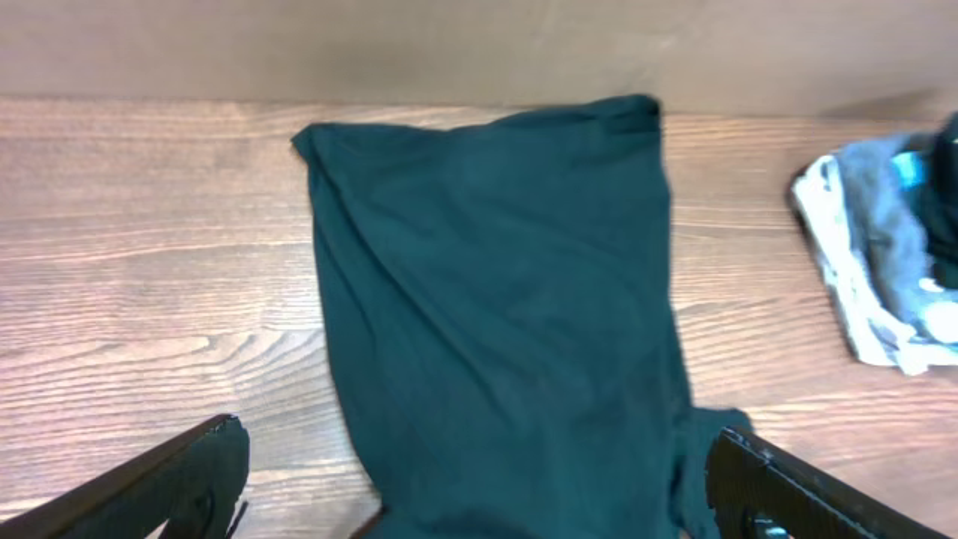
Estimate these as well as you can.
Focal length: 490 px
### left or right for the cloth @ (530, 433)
right

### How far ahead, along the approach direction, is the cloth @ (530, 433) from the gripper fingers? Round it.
30 cm

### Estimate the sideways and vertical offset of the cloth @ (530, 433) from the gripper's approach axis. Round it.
right: 5 cm, then down: 29 cm

